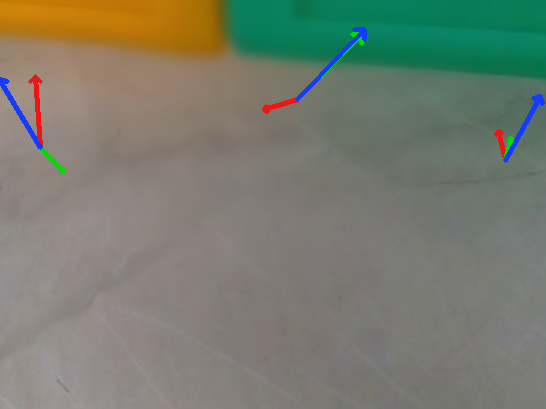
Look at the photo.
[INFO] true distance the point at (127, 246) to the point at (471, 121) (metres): 0.090
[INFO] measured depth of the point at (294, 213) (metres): 0.168
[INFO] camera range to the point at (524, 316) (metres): 0.151
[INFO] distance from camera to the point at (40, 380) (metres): 0.168
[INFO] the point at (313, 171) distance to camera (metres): 0.170
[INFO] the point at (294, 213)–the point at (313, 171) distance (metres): 0.012
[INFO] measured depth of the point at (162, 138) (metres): 0.182
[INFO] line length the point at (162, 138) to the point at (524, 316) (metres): 0.099
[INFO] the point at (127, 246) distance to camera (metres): 0.175
